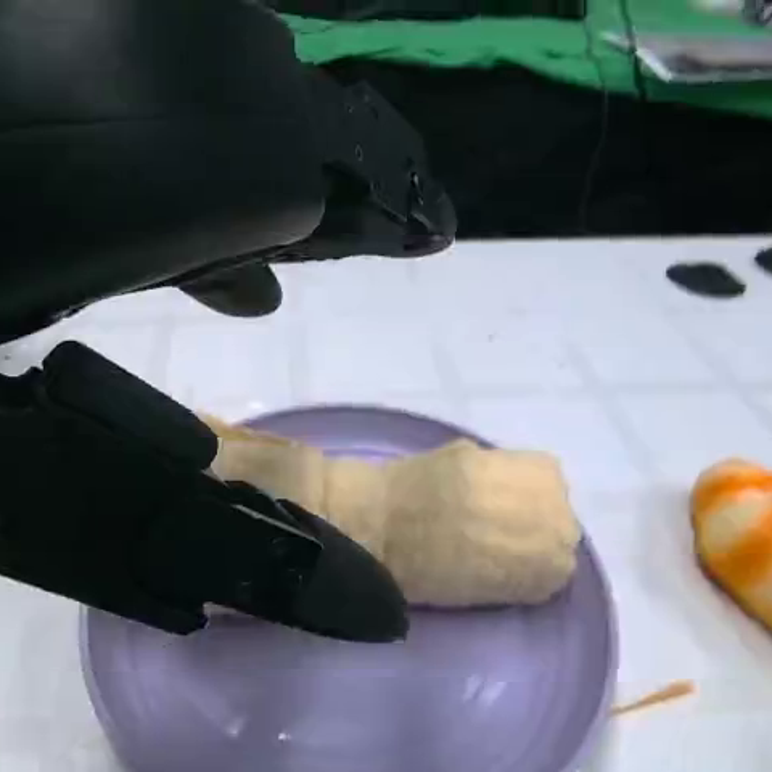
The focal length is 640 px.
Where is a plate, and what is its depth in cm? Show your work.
Location: (489, 690)
Edges: (101, 723), (615, 648)
Size in pixels = √((615 − 101)² + (723 − 648)²) = 519 px
Actual size ≈ 16.8 cm
Distance from the camera = focal length × actual size ÷ size in pixels = 640 × 16.8 ÷ 519 = 20.7 cm
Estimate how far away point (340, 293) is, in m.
0.46
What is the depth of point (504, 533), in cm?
22.0
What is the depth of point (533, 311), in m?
0.44
